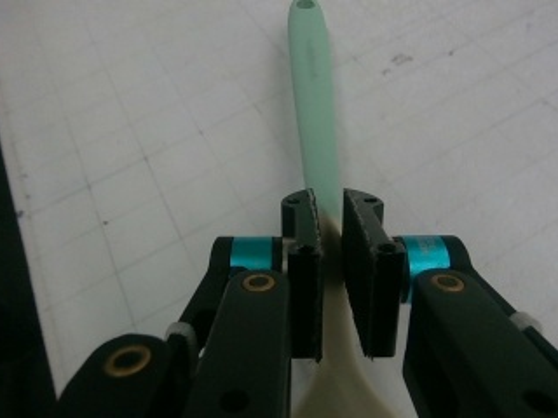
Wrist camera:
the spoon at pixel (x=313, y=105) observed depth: 14 cm
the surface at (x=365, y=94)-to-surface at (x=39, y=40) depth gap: 4 cm
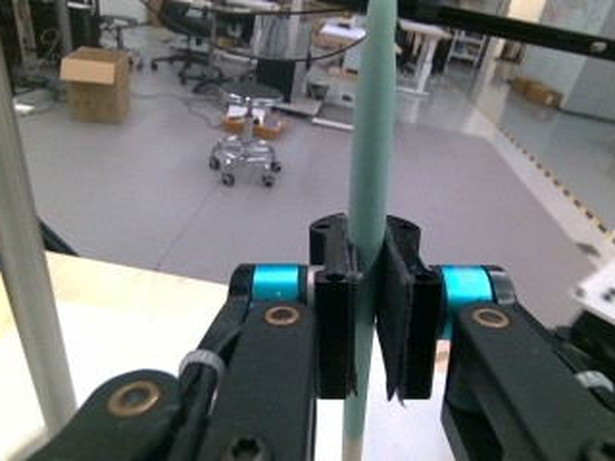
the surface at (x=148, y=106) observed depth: 297 cm
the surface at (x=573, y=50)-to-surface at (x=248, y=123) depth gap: 139 cm
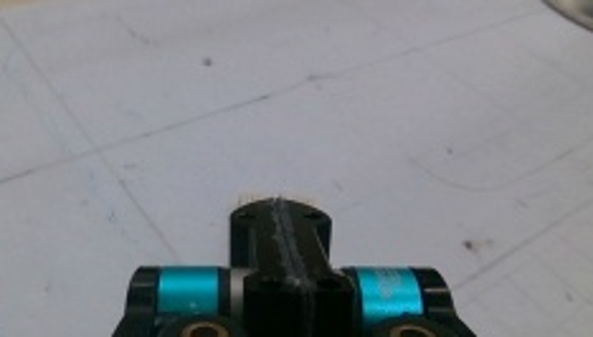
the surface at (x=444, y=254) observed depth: 22 cm
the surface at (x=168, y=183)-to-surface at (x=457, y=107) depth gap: 8 cm
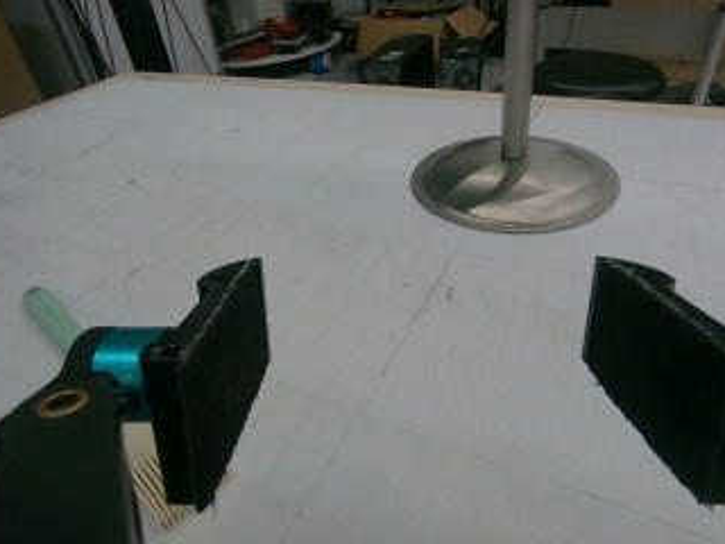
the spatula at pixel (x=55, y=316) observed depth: 28 cm
